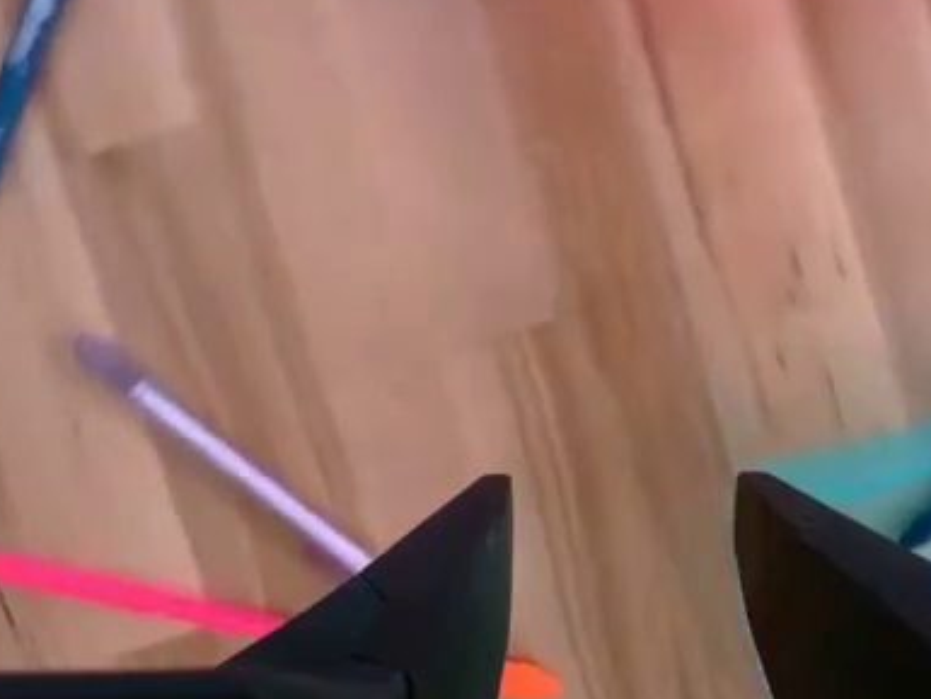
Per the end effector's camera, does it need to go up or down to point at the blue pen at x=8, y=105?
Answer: up
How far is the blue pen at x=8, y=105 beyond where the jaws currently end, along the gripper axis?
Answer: 5.5 in
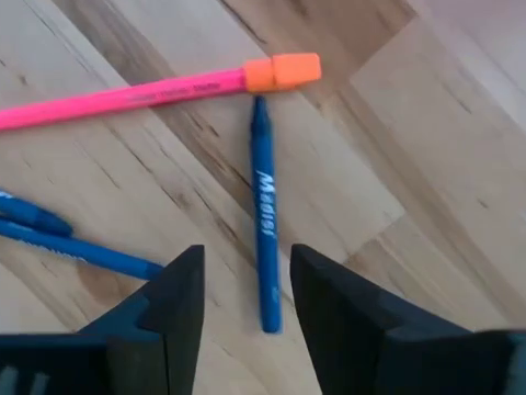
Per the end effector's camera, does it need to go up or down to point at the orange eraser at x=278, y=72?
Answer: up
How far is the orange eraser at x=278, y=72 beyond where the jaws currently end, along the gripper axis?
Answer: 1.3 in
